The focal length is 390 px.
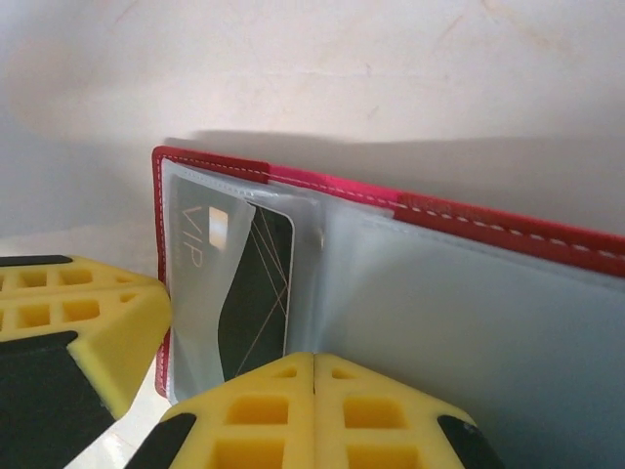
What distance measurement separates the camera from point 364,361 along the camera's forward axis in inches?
3.69

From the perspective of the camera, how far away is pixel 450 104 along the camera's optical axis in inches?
3.44

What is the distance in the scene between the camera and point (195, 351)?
12.9 cm

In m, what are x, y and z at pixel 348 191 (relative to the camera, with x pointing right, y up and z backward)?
(0.009, 0.010, -0.091)

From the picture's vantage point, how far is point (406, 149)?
3.72 inches

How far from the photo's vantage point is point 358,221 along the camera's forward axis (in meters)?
0.087

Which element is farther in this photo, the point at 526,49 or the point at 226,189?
the point at 226,189

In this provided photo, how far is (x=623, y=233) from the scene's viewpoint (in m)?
0.074

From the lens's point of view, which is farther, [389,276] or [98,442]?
[98,442]

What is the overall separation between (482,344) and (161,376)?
0.123 meters

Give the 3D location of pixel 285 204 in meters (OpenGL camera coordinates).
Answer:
(-0.006, 0.007, -0.091)

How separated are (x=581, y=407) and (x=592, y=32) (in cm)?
7.1

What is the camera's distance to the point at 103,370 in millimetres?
110

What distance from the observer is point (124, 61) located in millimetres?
148

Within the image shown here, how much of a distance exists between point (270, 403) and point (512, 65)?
3.29 inches

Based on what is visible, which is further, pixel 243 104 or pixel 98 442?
pixel 98 442

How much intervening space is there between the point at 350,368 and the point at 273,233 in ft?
0.118

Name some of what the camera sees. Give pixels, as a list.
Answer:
- clear sleeve (469, 322)
